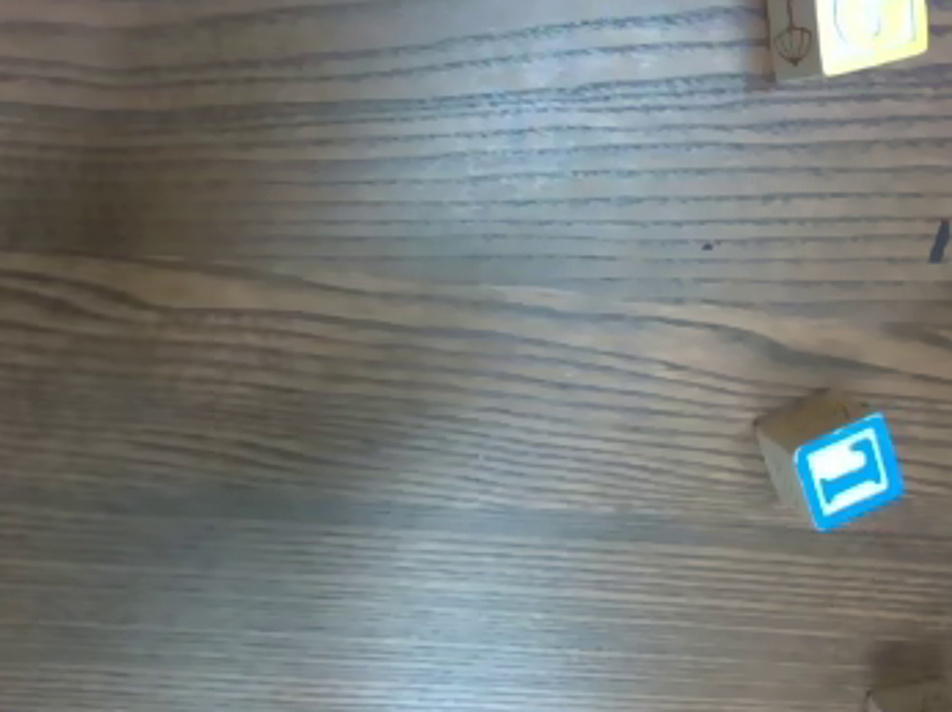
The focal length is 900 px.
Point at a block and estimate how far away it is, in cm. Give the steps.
Pixel: (848, 17)
Edge pixels: (771, 23), (925, 11)
Apparent span = √((925 − 771)² + (23 − 11)²) = 154 px
True span ≈ 4.0 cm
Distance from the camera = focal length × true span / apparent span = 900 × 4.0 / 154 = 23.4 cm
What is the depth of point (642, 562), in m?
0.312
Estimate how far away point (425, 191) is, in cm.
26.4
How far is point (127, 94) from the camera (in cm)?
24.7
